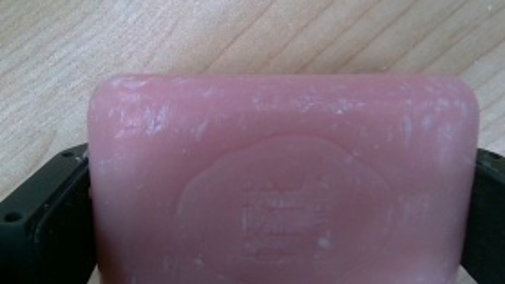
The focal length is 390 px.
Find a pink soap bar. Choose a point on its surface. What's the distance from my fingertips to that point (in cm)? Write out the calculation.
Where the fingertips would meet: at (265, 181), depth ≈ 11.4 cm
Pink soap bar: at (281, 183), depth ≈ 6.6 cm
Forward = object depth − fingertip depth = 6.6 − 11.4 = -4.8 cm
Right of the fingertips ≈ -0.1 cm
Down from the fingertips ≈ -0.3 cm
Total distance = √(forward² + right² + down²) = √((-4.8)² + (-0.1)² + (-0.3)²) = 4.8 cm
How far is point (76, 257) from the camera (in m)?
0.076
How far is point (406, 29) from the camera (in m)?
0.097
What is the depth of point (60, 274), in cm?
7.0
